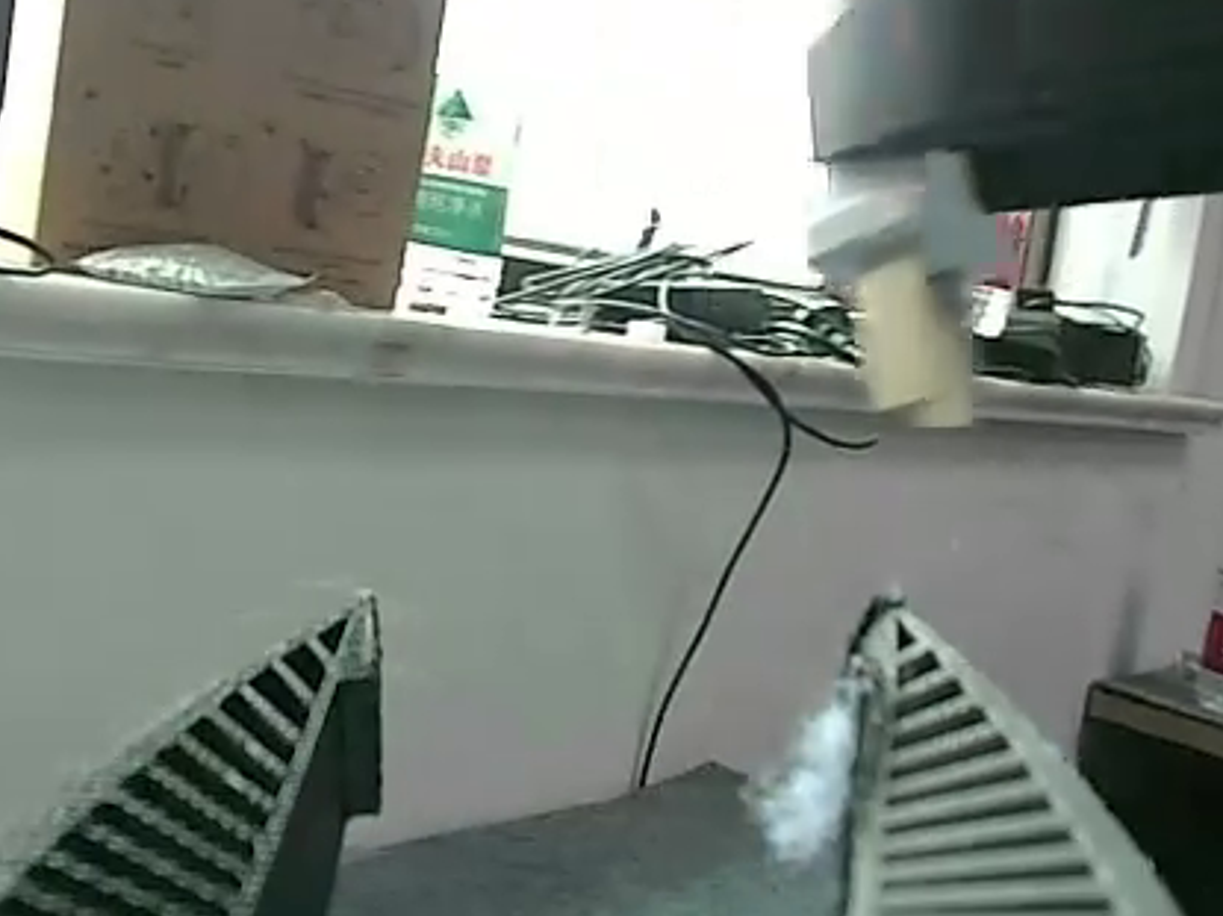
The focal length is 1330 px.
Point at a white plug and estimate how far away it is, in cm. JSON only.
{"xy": [888, 251], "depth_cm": 12.9}
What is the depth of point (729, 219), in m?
1.290
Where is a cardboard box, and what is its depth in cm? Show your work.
Location: (216, 60)
Opposite edges: (16, 18), (431, 91)
Apparent size = √((431 - 16)² + (91 - 18)²) = 421 px
Actual size ≈ 18.9 cm
Depth = focal length · actual size / apparent size = 1330 · 18.9 / 421 = 59.7 cm
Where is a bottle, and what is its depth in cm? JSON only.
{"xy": [472, 134], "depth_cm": 73.5}
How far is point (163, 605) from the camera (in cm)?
56.2
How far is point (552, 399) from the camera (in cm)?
69.2
